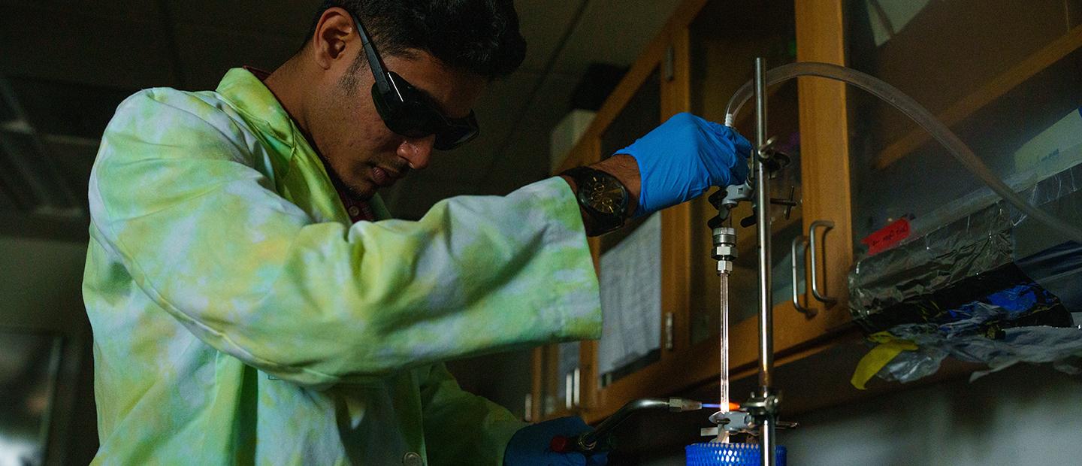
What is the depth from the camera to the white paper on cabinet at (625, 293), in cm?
202.1
